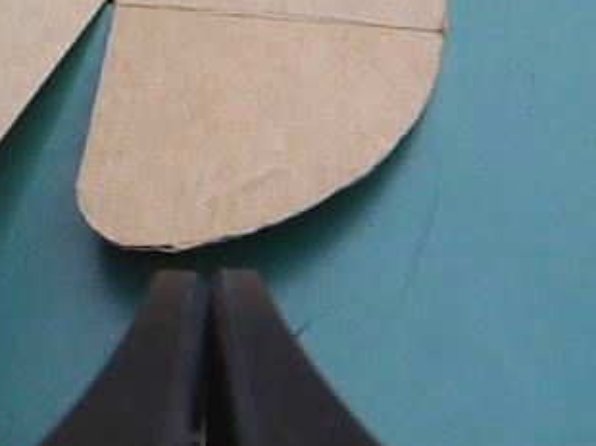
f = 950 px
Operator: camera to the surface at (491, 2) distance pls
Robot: 11.0 inches.
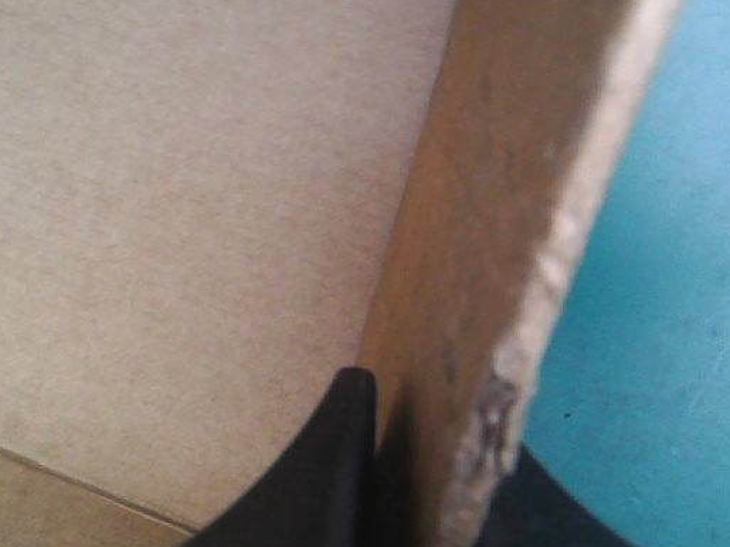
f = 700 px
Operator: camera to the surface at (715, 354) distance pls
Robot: 6.3 inches.
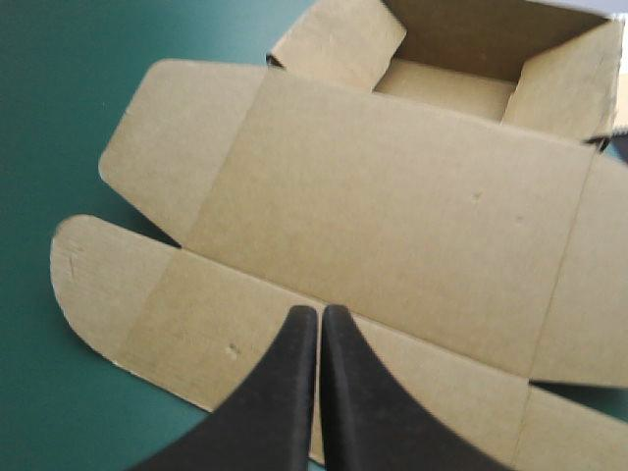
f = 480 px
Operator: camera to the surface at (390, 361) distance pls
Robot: 11.1 inches.
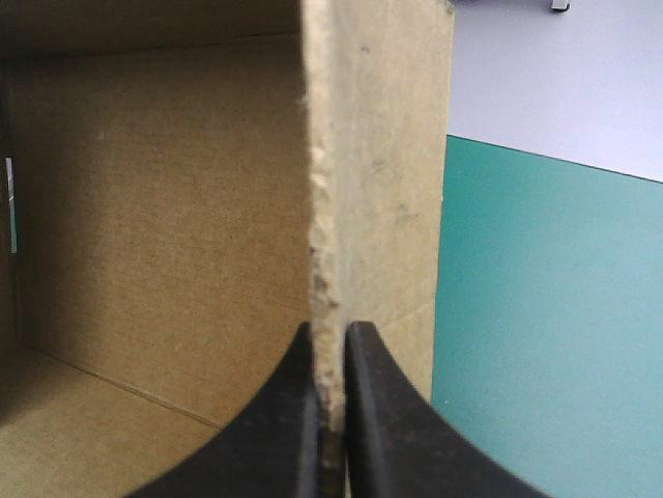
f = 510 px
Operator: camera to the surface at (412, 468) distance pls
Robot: 2.6 inches.
